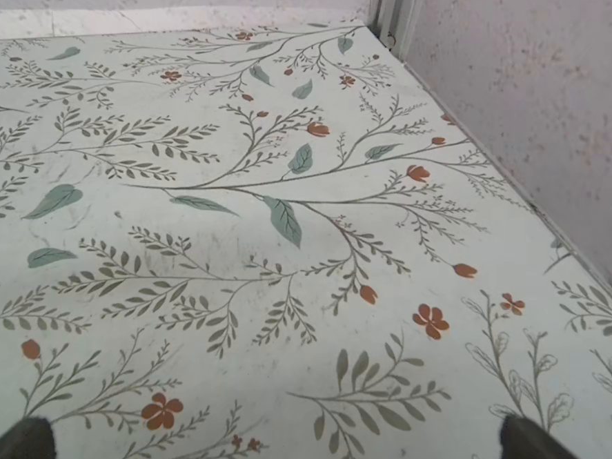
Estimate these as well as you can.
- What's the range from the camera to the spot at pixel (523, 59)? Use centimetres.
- ~35.6 centimetres
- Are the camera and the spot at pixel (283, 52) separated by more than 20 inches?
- no
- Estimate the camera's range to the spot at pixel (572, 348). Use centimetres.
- ~23.2 centimetres
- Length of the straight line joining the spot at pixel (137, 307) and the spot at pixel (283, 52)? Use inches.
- ~10.4 inches
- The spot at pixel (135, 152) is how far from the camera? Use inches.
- ~11.3 inches
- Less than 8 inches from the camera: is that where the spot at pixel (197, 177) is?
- no
